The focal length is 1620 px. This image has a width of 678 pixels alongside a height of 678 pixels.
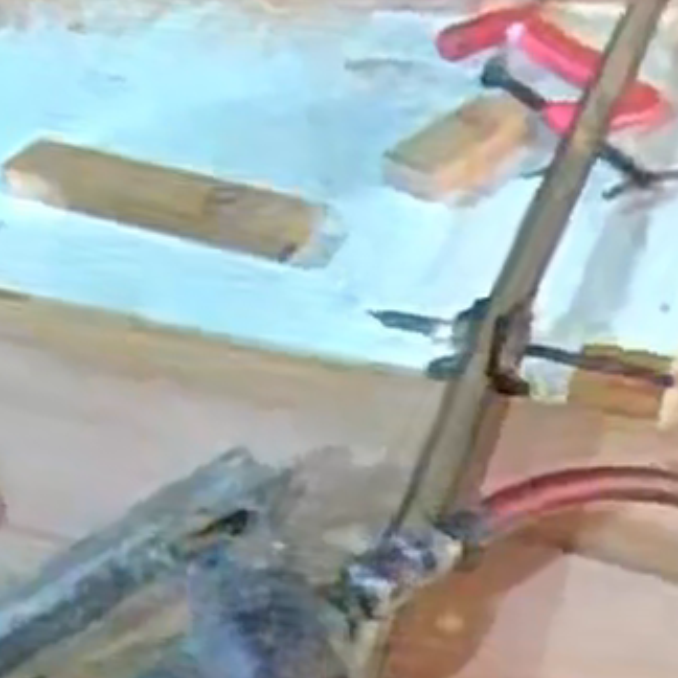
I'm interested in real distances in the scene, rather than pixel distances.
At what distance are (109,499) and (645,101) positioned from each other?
0.547 metres

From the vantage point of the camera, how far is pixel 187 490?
616mm

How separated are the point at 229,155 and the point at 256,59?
13.5 cm

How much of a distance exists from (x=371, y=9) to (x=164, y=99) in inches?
7.14

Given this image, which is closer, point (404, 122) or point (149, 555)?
point (149, 555)

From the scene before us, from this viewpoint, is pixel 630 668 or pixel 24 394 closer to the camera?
pixel 630 668

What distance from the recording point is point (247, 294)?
0.921 metres

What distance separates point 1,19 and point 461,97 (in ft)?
1.188

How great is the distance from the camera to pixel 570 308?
0.921m

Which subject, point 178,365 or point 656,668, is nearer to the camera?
point 656,668

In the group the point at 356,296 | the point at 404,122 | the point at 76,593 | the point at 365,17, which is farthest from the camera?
the point at 365,17

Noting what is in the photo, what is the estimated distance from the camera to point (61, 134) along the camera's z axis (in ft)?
3.348

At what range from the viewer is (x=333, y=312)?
90.2 centimetres

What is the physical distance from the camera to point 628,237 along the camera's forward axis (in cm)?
94.3

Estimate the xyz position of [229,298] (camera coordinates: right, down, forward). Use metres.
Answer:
(-0.062, -0.023, 0.918)

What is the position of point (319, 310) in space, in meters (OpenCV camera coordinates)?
(-0.011, -0.016, 0.908)

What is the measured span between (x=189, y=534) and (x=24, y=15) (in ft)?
2.267

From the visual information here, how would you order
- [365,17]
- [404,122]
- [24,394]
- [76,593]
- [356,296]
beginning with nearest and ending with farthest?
[76,593] < [24,394] < [356,296] < [404,122] < [365,17]

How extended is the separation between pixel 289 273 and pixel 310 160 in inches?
3.88

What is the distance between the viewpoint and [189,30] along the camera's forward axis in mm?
1166

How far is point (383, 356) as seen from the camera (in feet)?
2.887

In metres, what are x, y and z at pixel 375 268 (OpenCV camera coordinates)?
(0.021, -0.041, 0.942)

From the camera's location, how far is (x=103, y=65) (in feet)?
3.733
